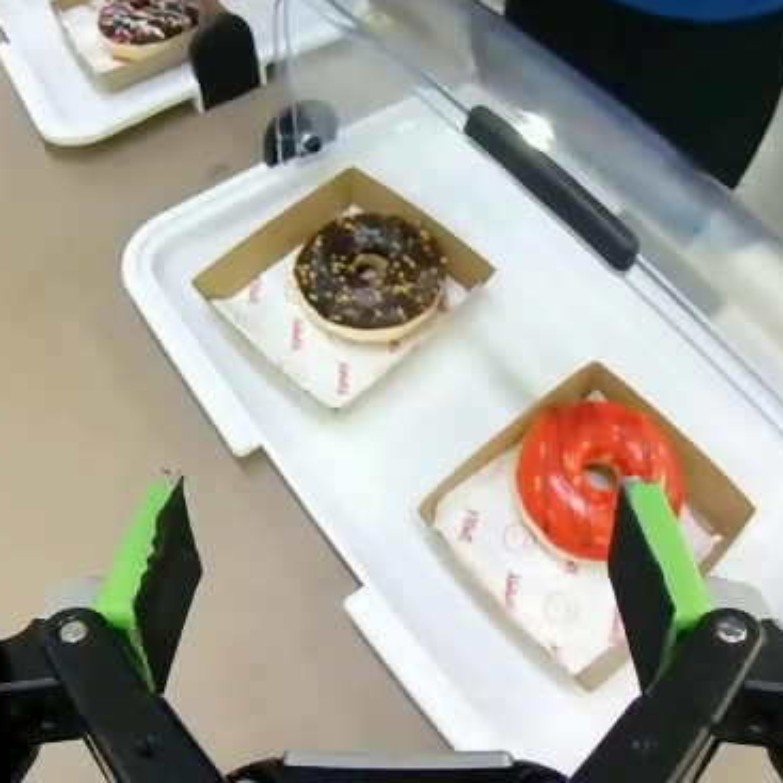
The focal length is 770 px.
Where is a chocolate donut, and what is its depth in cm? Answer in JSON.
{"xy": [370, 272], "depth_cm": 47.8}
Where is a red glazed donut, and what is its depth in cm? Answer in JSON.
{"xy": [615, 440], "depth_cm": 40.0}
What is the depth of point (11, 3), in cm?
69.1
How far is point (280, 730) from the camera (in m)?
0.346
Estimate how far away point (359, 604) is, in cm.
36.3
